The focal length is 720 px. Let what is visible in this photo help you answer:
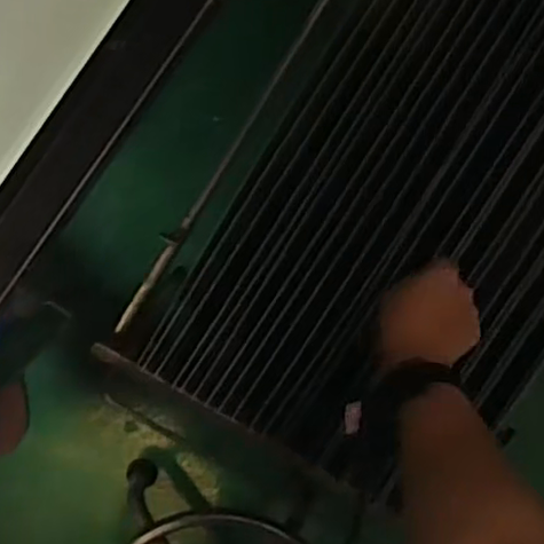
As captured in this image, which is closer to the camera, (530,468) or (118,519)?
(118,519)

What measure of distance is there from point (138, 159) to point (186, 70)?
13.6 centimetres

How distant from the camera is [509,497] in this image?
43.7 cm

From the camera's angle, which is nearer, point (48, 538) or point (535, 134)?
point (535, 134)

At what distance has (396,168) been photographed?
2.232 feet

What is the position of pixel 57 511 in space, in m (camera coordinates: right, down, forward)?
(-0.289, 0.319, 1.028)

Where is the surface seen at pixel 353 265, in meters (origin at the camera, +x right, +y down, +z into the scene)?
(0.079, -0.008, 0.701)

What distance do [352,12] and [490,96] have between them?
15.4 centimetres

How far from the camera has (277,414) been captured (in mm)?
742

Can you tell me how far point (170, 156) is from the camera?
38.00 inches

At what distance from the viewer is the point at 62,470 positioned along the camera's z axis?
1027 millimetres

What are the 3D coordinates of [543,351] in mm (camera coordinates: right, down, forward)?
(267, 76, 716)

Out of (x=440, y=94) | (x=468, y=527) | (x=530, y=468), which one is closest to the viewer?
(x=468, y=527)

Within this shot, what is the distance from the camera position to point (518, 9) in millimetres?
642

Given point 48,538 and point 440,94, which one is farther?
point 48,538

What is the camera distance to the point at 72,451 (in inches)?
40.49

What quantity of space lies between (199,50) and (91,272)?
1.089ft

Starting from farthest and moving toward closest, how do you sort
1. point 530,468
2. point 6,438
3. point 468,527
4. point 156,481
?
point 530,468, point 156,481, point 6,438, point 468,527

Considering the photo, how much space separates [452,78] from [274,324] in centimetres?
29.3

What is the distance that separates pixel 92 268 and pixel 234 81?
12.49 inches

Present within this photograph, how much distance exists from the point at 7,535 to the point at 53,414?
0.535ft

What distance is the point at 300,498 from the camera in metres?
0.960

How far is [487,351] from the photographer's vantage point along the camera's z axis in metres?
0.712
